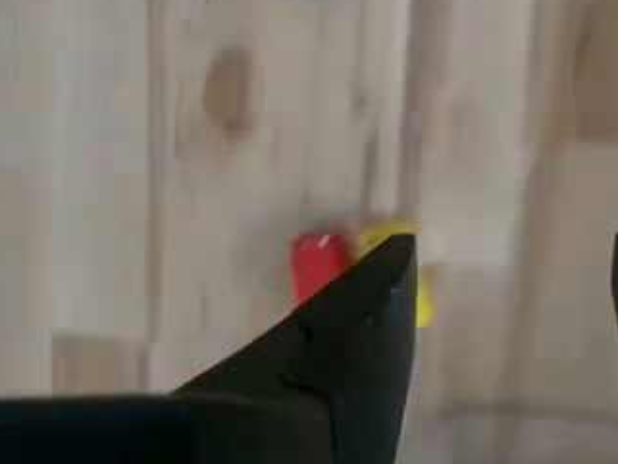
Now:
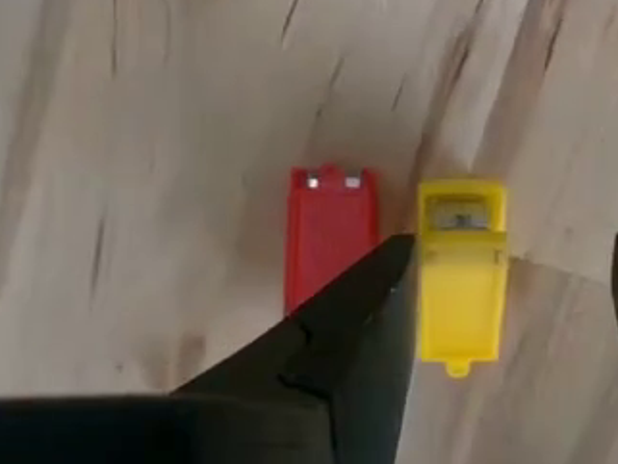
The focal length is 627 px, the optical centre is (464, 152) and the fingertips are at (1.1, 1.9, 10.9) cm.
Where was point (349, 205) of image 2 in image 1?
[322, 254]
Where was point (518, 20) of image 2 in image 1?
[398, 128]
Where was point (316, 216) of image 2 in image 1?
[308, 263]
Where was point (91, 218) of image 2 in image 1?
[196, 286]
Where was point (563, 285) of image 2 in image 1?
[467, 275]
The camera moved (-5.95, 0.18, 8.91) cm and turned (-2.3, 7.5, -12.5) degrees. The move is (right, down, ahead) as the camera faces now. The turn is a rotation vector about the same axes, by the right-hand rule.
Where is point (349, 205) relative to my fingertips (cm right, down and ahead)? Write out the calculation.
Same point in image 1: (322, 254)
Lens distortion: small
With the camera's turn undone = (322, 254) rotated by (2.3, -7.5, 12.5) degrees = (217, 189)
Disparity in x = 217 − 349 = -132 px
Pixels from centre = 217 − 464 = -247 px
Depth = (focal length × move right − pixels from centre × move ahead) / disparity = (627 × (-5.95) − (-247) × 8.91) / (-132) = (-3730.65 − (-2200.77)) / (-132) = -1529.88 / (-132) = 11.6 cm
Right of the camera = (x − centre x) × depth / focal length = (349 − 464) × 11.6 / 627 = -2.1 cm
Down from the camera = (y − centre y) × depth / focal length = (205 − 152) × 11.6 / 627 = 1.0 cm
From the fingertips = (right, down, depth) − fingertips = (-2.1, 1.0, 11.6) − (1.1, 1.9, 10.9) = (-3.2, -0.9, 0.7) cm
Between the fingers? maybe
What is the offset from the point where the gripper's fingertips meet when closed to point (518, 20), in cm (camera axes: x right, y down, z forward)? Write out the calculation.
Same point in image 1: (398, 128)
Lens distortion: small
With the camera's turn undone = (398, 128) rotated by (2.3, -7.5, 12.5) degrees = (324, 79)
Disparity in x = 324 − 518 = -194 px
Pixels from centre = 324 − 464 = -140 px
Depth = (focal length × move right − pixels from centre × move ahead) / disparity = (627 × (-5.95) − (-140) × 8.91) / (-194) = (-3730.65 − (-1247.4)) / (-194) = -2483.25 / (-194) = 12.8 cm
Right of the camera = (x − centre x) × depth / focal length = (518 − 464) × 12.8 / 627 = 1.1 cm
Down from the camera = (y − centre y) × depth / focal length = (20 − 152) × 12.8 / 627 = -2.7 cm
From the fingertips = (right, down, depth) − fingertips = (1.1, -2.7, 12.8) − (1.1, 1.9, 10.9) = (0.0, -4.6, 1.9) cm
Between the fingers? no
